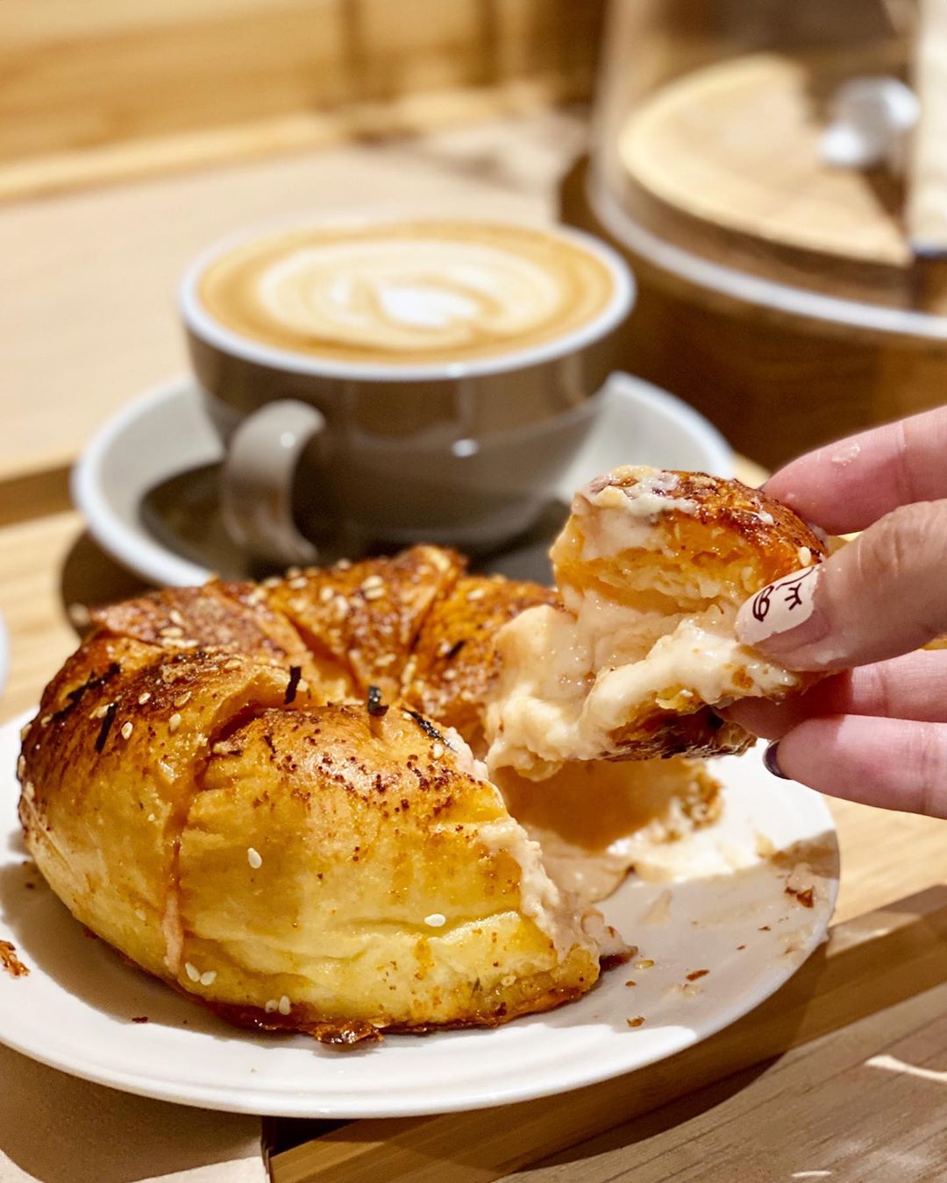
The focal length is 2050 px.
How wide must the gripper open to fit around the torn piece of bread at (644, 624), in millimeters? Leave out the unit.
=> 59
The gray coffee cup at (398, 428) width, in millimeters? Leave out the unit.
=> 86
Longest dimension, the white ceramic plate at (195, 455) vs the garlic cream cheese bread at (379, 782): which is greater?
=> white ceramic plate
